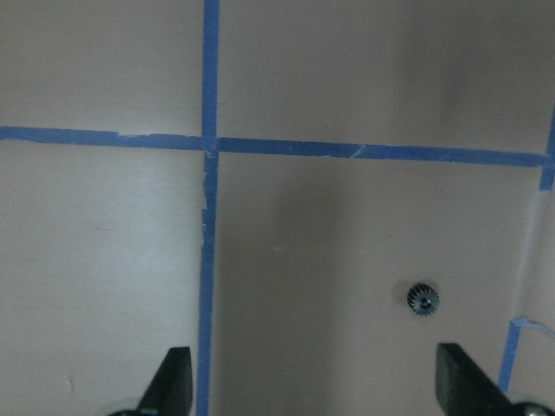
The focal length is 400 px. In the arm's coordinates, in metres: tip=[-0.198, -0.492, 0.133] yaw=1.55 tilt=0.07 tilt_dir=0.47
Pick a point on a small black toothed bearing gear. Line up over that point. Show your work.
Small black toothed bearing gear: pixel (422, 299)
Going straight down, the gripper lands at: (292, 255)
Offset right in the picture ≈ 0.098 m
Offset up in the picture ≈ -0.037 m
Picture right, in the arm's axes = (cos(yaw), sin(yaw)) = (cos(1.55), sin(1.55)) = (0.021, 1.000)
Picture up, in the arm's axes = (-sin(yaw), cos(yaw)) = (-1.000, 0.021)
Move = offset right × picture right + offset up × picture up = 0.098 × (0.021, 1.000) + (-0.037) × (-1.000, 0.021) = (0.039, 0.097) m
Goal = tip + move = (-0.198, -0.492) + (0.039, 0.097) = (-0.159, -0.395) m
Length of the move = √(0.039² + 0.097²) = 0.105 m
Lined up before moving (within 0.02 m)? 0.105 ≥ 0.02, so no
